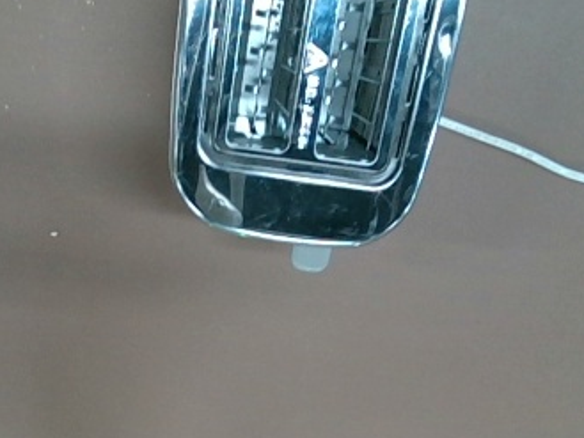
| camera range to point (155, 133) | 57.4 cm |
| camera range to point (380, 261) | 61.7 cm |
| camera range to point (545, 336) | 64.7 cm |
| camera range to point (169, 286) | 60.6 cm |
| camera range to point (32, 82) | 55.5 cm |
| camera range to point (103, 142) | 57.1 cm |
